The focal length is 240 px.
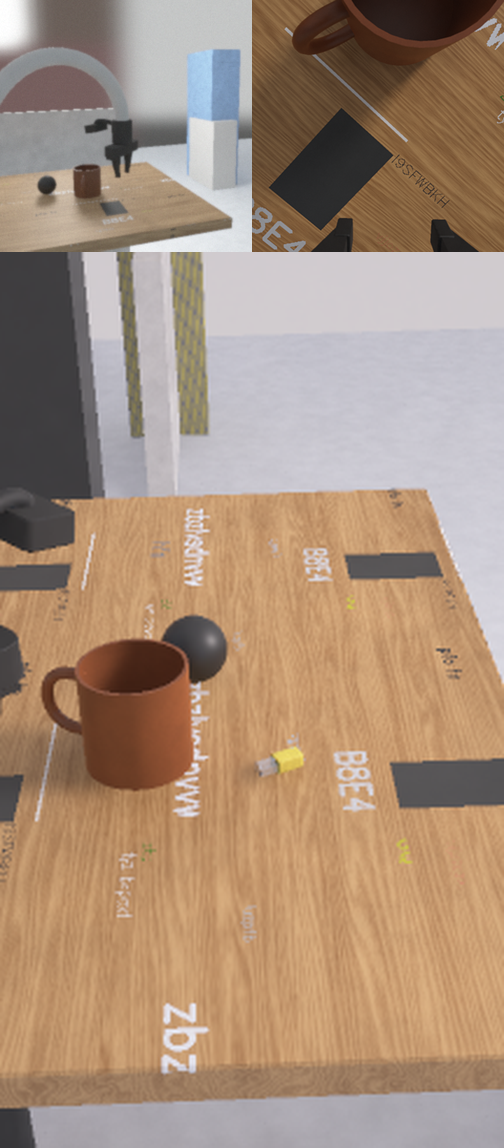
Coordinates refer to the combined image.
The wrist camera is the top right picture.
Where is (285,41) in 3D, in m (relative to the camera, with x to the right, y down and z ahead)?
(-0.074, -0.067, 0.191)

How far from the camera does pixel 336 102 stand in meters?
0.200

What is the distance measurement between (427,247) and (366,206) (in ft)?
0.226

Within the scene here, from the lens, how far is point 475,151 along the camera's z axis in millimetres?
210

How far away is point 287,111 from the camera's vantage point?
19.9 centimetres

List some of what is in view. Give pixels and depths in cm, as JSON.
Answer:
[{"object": "mug", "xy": [395, 23], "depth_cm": 18.8}]

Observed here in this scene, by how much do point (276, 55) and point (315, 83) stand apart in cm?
3.8

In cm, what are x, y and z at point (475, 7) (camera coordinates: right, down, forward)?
(5.7, -6.9, 14.2)

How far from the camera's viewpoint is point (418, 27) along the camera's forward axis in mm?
189

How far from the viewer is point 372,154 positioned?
20.7 cm

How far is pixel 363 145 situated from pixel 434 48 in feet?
0.362

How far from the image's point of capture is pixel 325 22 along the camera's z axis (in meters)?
0.120

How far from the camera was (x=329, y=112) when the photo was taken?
0.658ft

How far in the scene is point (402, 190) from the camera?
21.3cm
